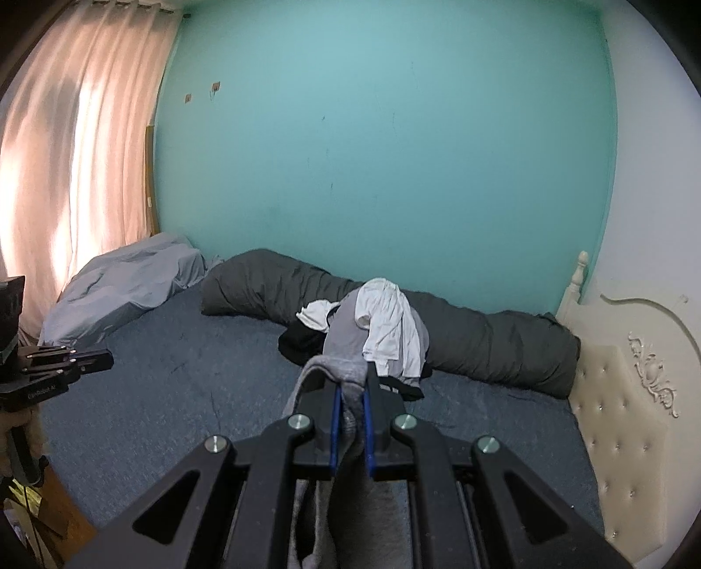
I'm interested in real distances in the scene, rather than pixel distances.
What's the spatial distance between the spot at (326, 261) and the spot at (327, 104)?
approx. 81.5 cm
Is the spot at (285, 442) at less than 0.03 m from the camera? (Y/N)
N
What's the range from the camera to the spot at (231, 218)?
approx. 143.6 cm
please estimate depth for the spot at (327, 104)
approx. 104.6 cm
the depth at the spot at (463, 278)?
approx. 119.8 cm
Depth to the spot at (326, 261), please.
approx. 137.6 cm
